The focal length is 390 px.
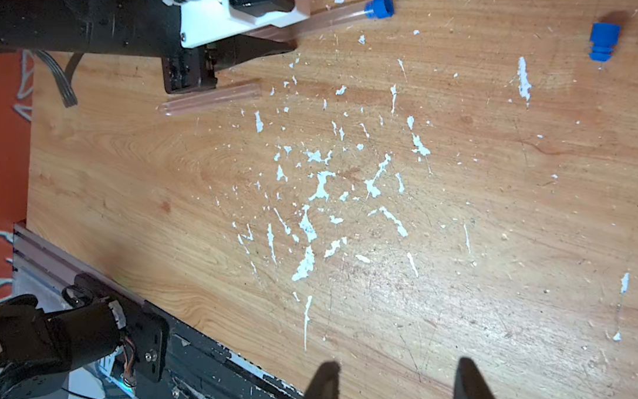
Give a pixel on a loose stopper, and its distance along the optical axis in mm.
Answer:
[602, 41], 205 mm

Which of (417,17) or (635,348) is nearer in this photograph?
(635,348)

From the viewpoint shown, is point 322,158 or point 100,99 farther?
point 100,99

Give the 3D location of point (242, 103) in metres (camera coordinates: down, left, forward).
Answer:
(-0.094, 0.075, 0.420)

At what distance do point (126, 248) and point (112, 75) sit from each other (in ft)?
0.683

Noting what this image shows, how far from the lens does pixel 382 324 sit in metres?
0.343

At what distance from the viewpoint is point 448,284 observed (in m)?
0.300

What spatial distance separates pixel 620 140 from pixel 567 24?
0.079 metres

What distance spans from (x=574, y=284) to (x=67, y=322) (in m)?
0.539

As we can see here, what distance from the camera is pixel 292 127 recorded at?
0.382m

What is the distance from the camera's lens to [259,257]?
1.399 feet

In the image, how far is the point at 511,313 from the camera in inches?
10.71

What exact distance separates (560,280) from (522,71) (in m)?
0.137

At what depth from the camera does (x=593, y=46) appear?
215mm

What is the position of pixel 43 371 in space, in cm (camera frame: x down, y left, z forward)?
(16.3, 27.8, 49.7)

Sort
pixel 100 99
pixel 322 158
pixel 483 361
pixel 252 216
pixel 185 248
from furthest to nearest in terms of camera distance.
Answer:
pixel 100 99 → pixel 185 248 → pixel 252 216 → pixel 322 158 → pixel 483 361

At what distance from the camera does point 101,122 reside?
0.586m

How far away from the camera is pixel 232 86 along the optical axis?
427 mm
